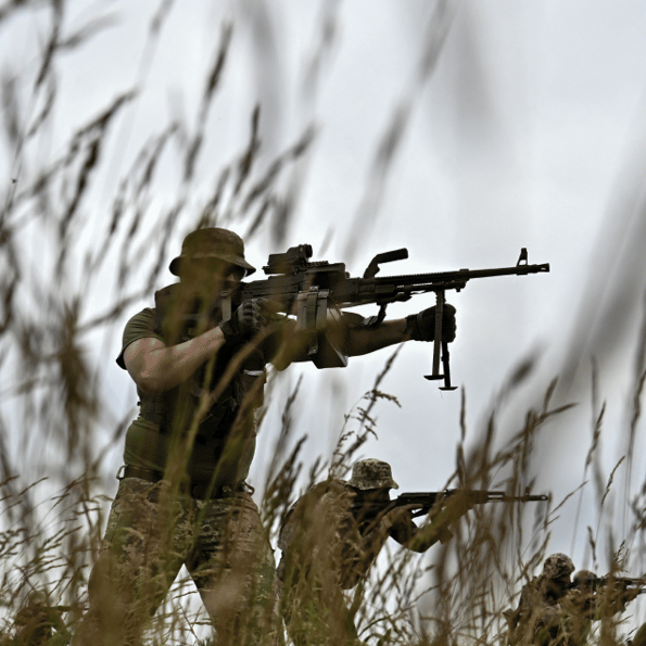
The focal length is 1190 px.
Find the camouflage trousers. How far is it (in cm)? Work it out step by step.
Pixel: (154, 568)
Edge pixels: (90, 597), (270, 553)
Span in pixels = √((270 − 90)² + (597 − 553)²) = 185 px
Real span ≈ 62.5 cm
Distance from the camera = focal length × real span / span in pixels = 1190 × 62.5 / 185 = 402.0 cm
